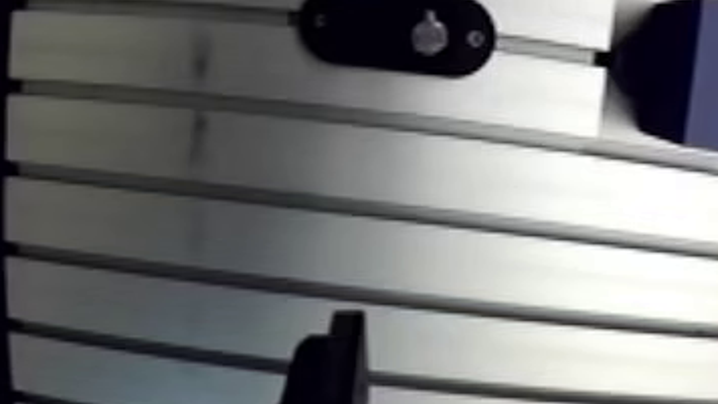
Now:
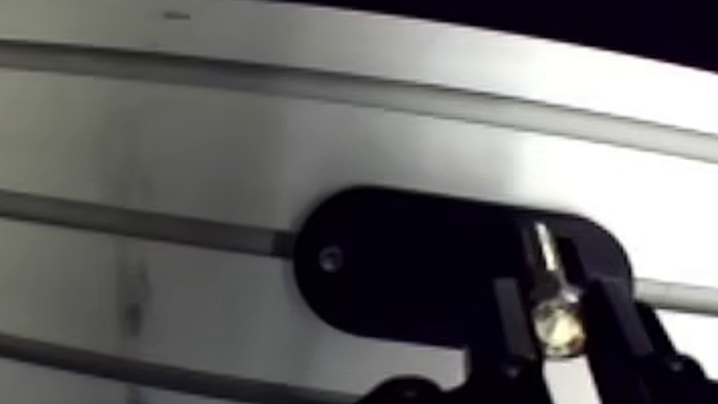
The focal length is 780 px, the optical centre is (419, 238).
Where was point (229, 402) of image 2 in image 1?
[258, 116]
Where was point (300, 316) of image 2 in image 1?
[306, 58]
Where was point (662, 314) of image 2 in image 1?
[518, 57]
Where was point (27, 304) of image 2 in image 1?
[133, 65]
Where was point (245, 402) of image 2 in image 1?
[268, 116]
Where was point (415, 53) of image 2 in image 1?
out of view
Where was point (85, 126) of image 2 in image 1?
out of view
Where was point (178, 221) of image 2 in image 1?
[230, 10]
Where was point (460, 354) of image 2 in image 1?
[395, 80]
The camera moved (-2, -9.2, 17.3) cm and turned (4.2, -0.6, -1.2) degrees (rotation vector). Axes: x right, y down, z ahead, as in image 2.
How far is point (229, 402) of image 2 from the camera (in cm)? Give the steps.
Match in image 1: (258, 116)
Lens distortion: too large to triangulate
Depth ≈ 24.6 cm
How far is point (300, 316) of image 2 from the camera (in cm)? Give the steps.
Match in image 1: (306, 58)
Lens distortion: small
Without the rotation = (306, 58) rotated by (-4.2, 0.6, 1.2) degrees = (319, 115)
Shift in y = 115 - 316 = -201 px
Pixels from centre = 115 - 238 = -123 px
Depth = (focal length * move down - pixels from centre * move ahead) / shift = (780 * (-9.2) - (-123) * 17.3) / (-201) = (-7176 - (-2127.9)) / (-201) = -5048.1 / (-201) = 25.1 cm
